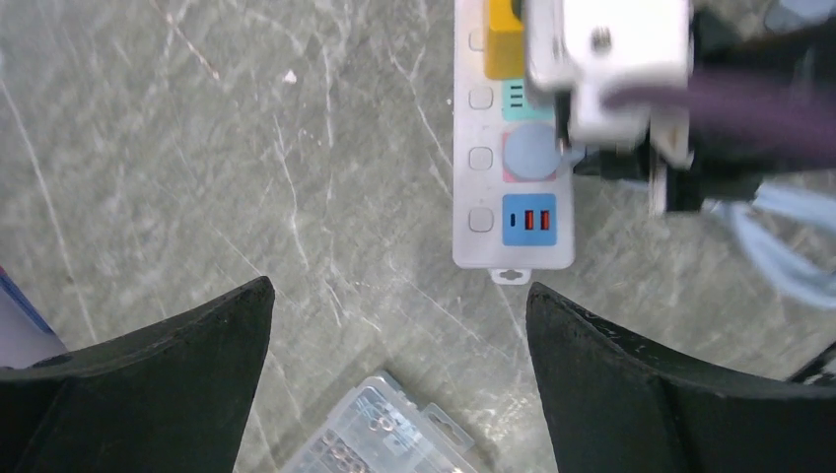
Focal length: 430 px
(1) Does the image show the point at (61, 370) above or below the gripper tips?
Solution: below
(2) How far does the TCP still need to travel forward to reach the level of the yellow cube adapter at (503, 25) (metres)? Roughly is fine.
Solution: roughly 0.16 m
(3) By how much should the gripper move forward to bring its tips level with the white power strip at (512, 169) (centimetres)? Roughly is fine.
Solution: roughly 13 cm
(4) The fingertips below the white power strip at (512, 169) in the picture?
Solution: yes
